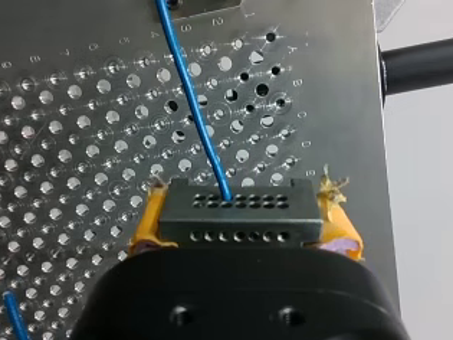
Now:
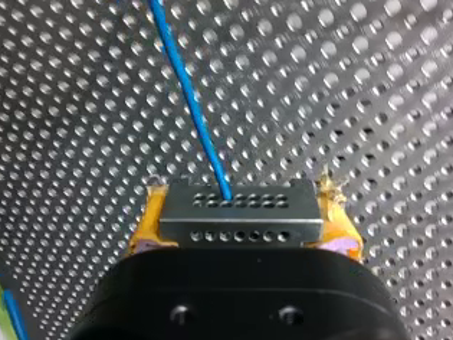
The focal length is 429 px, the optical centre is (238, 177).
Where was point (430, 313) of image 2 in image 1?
out of view
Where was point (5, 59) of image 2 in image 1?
out of view
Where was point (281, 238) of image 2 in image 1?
moved
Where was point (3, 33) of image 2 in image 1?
out of view
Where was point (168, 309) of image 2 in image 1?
on the gripper
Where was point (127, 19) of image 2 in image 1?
out of view
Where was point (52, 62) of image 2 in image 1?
out of view
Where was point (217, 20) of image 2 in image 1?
out of view
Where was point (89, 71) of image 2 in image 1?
out of view
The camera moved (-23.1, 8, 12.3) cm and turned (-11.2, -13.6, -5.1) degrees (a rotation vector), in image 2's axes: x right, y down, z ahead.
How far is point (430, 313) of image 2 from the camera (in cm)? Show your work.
In image 1: out of view, so can't triangulate
Depth ≈ 35.3 cm
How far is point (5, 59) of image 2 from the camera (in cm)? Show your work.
In image 1: out of view, so can't triangulate
Depth ≈ 36.6 cm
